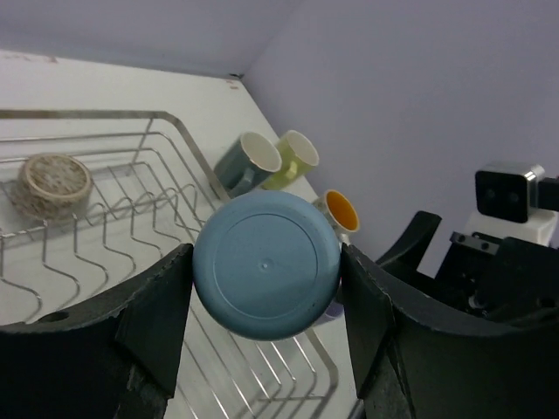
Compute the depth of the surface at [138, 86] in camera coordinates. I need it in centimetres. About 60.0 centimetres.
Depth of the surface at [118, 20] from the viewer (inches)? Approximately 21.9 inches.
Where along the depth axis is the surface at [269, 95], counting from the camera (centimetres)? Looks like 89.8 centimetres.
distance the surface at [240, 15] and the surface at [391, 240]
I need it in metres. 0.601 metres or so.
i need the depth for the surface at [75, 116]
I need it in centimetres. Roughly 35.5 centimetres.
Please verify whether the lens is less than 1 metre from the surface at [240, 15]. yes
